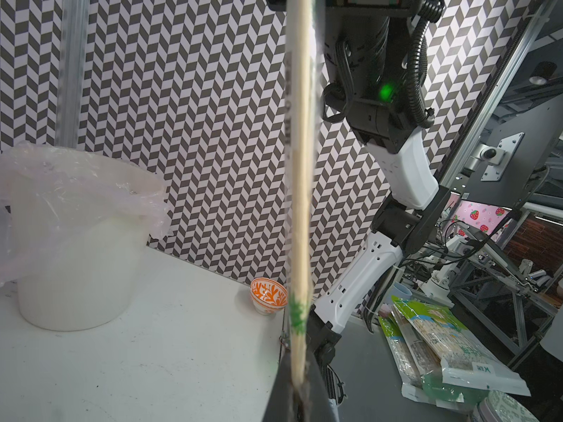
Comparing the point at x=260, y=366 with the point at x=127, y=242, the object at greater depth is the point at x=260, y=366.
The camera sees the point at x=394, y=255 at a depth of 41.0cm.
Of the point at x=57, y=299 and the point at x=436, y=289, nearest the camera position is the point at x=57, y=299.
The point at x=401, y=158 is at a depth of 30.4cm.
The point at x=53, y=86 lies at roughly 59.0cm from the camera.
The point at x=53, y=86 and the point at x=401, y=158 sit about 77.7cm from each other.
